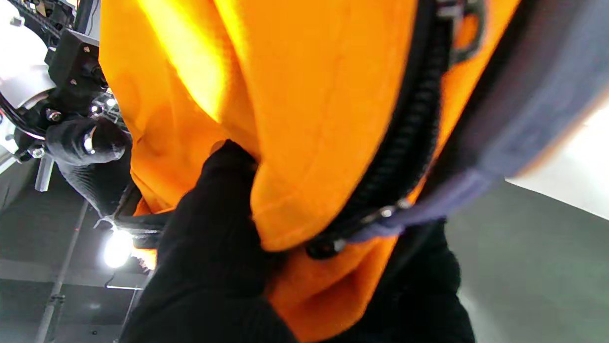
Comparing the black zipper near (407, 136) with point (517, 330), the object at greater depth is point (517, 330).
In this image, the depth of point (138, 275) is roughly 2.91 m.
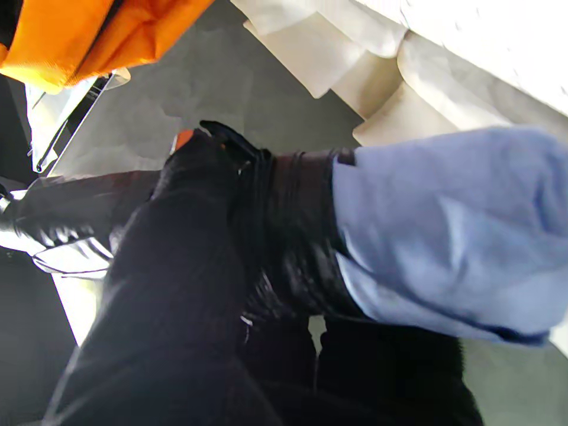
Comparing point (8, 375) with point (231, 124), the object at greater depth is point (8, 375).
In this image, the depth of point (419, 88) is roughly 0.66 m.
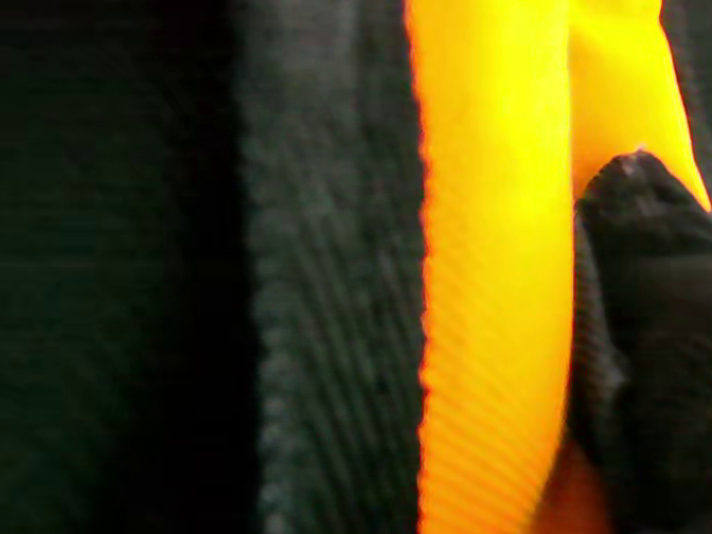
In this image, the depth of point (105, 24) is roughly 0.07 m.
